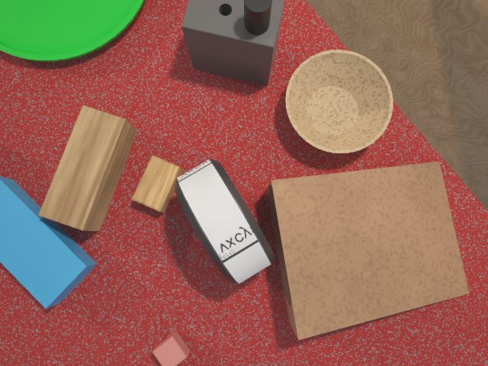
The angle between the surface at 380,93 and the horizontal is 57 degrees.
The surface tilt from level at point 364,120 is 51 degrees.
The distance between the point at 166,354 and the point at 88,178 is 14.1 cm.
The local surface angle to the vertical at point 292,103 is 33 degrees.
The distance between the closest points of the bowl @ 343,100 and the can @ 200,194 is 6.3 cm.
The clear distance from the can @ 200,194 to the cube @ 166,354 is 6.2 cm.
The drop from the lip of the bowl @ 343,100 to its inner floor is 2.4 cm.
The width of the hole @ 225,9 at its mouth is 0.9 cm.
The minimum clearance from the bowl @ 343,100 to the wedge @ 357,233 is 1.4 cm.
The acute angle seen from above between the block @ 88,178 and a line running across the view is 71 degrees.
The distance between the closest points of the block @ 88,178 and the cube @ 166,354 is 10.0 cm.
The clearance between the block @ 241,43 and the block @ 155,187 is 8.4 cm.
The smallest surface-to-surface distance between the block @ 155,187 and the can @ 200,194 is 1.3 cm.
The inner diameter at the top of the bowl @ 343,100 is 7.7 cm.
